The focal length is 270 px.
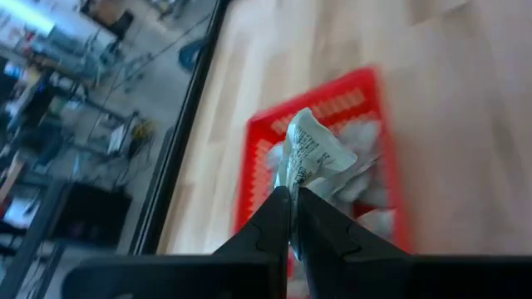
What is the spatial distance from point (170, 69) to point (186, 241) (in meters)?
3.238

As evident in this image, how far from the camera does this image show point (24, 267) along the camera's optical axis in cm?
208.7

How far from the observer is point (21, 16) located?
3.184 m

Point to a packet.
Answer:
(309, 155)

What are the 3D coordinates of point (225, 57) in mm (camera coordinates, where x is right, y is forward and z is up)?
(-71, 445, 158)

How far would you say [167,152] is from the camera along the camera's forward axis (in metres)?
0.398

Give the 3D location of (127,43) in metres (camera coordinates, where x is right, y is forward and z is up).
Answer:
(-2.057, 3.877, 1.576)

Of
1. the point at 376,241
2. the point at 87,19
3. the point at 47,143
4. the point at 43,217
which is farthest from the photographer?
the point at 87,19

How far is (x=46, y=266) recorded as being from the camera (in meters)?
2.468

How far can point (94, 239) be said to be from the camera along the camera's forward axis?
7.181 feet

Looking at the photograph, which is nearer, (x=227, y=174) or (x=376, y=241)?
(x=376, y=241)

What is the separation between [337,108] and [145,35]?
180.32 inches

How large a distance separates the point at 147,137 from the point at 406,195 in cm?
295.2

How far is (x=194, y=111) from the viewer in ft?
1.406

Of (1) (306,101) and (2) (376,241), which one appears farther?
(1) (306,101)

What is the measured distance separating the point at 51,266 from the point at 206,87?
3.032 metres

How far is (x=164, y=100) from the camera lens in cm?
291.6

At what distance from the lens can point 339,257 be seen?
0.190 feet
